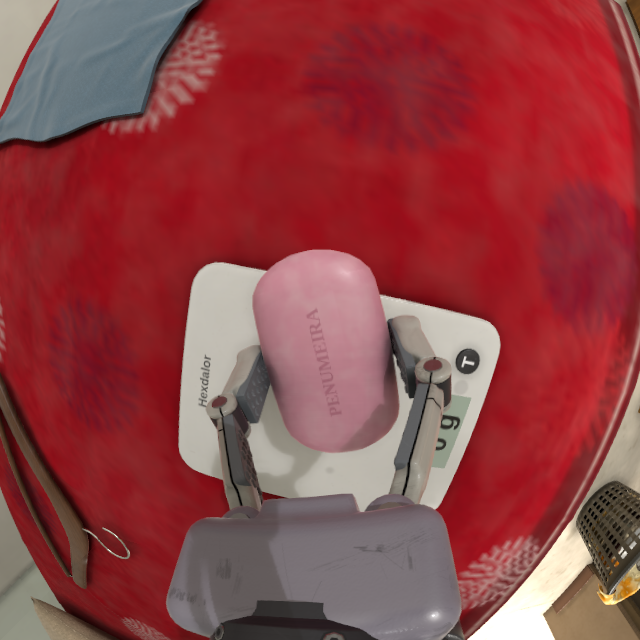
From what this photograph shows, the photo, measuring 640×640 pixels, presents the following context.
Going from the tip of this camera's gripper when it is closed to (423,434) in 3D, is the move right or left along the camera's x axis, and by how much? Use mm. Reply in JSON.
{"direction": "right", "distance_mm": 23}

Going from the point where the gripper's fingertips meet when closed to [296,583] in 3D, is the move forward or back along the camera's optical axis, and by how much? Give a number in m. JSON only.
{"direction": "back", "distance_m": 0.089}

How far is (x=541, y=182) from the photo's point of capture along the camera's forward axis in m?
0.19

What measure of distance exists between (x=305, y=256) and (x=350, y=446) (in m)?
0.08

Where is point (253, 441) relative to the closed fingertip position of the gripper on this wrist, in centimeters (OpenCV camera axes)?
(-5.2, 7.2, 9.0)

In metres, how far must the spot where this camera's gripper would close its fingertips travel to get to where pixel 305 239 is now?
0.11

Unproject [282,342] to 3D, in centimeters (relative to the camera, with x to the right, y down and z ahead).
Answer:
(-1.4, 0.9, 12.2)

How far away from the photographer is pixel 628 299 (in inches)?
7.81

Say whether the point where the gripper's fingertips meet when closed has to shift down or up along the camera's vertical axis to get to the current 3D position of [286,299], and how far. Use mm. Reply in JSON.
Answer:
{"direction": "up", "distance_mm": 25}

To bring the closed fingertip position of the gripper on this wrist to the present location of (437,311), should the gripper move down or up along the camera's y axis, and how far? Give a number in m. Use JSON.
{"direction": "up", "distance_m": 0.023}

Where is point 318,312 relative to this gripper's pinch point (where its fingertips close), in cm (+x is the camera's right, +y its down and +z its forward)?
(-0.4, -2.0, -1.2)

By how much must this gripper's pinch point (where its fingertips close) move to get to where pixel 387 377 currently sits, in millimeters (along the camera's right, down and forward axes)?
(23, 5, -9)

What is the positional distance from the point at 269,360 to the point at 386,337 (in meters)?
0.05

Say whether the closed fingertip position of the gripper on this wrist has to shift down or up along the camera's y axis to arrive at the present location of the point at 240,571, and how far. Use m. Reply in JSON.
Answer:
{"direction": "down", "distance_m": 0.028}

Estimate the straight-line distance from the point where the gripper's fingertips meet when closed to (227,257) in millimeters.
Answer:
135

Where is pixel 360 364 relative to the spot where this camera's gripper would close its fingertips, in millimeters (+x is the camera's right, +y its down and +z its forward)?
(12, -1, -12)

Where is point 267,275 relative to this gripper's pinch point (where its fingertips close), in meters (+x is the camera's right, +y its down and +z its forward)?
(-0.024, -0.035, -0.007)

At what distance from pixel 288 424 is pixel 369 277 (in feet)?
0.23

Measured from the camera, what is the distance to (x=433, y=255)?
0.21 m

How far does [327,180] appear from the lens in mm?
208
